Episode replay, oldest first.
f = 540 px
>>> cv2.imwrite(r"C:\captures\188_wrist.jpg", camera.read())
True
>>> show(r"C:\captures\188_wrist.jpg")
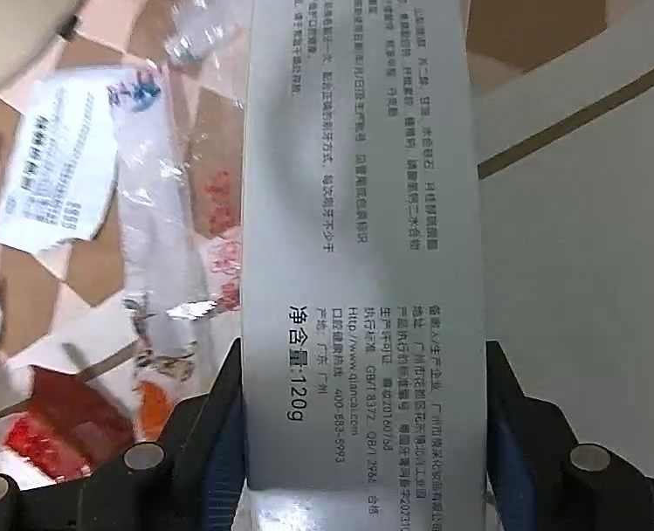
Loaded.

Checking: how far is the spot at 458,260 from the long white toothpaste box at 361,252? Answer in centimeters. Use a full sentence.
In the real scene, the spot at 458,260 and the long white toothpaste box at 361,252 are separated by 2 cm, point to point.
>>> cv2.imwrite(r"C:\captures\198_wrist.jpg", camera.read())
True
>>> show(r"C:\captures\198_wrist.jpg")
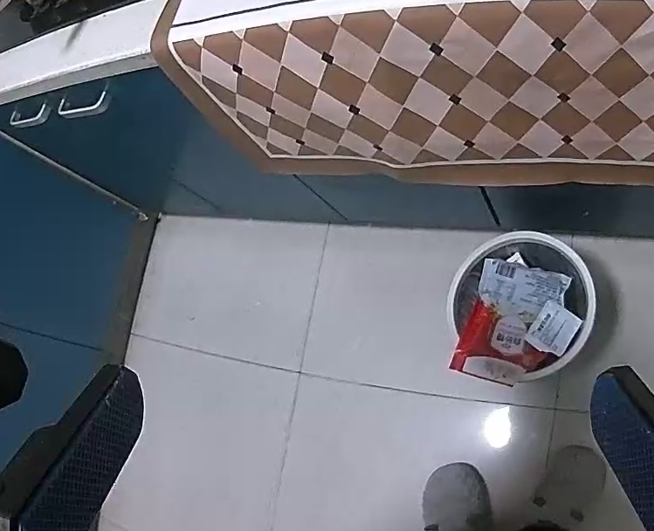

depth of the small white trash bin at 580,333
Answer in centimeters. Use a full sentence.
The small white trash bin at 580,333 sits 80 cm from the camera.
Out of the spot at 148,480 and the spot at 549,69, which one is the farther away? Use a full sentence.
Ranking the spot at 148,480 and the spot at 549,69 by depth, the farther comes out as the spot at 148,480.
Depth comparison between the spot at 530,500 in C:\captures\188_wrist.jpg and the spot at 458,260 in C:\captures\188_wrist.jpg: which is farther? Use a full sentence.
Of the spot at 530,500 in C:\captures\188_wrist.jpg and the spot at 458,260 in C:\captures\188_wrist.jpg, the camera is farther from the spot at 458,260 in C:\captures\188_wrist.jpg.
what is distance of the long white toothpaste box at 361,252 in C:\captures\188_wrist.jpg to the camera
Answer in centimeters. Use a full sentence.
The long white toothpaste box at 361,252 in C:\captures\188_wrist.jpg appears at a camera distance of 10 cm.
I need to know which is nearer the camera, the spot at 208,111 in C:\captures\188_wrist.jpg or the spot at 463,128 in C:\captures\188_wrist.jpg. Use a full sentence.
Of the spot at 208,111 in C:\captures\188_wrist.jpg and the spot at 463,128 in C:\captures\188_wrist.jpg, the shallower in depth is the spot at 463,128 in C:\captures\188_wrist.jpg.
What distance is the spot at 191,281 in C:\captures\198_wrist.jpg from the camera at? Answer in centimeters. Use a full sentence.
The spot at 191,281 in C:\captures\198_wrist.jpg has a depth from the camera of 149 cm.
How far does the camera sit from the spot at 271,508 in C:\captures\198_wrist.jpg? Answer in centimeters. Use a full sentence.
The spot at 271,508 in C:\captures\198_wrist.jpg sits 120 cm from the camera.
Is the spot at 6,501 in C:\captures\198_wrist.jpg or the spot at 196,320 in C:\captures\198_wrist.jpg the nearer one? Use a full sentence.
Looking at the spot at 6,501 in C:\captures\198_wrist.jpg and the spot at 196,320 in C:\captures\198_wrist.jpg, what sits nearer the lens is the spot at 6,501 in C:\captures\198_wrist.jpg.
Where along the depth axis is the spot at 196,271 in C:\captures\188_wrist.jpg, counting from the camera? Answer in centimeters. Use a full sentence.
The spot at 196,271 in C:\captures\188_wrist.jpg is at a depth of 17 cm.
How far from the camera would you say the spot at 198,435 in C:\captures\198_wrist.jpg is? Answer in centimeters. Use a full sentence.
The camera is separated from the spot at 198,435 in C:\captures\198_wrist.jpg by 134 cm.
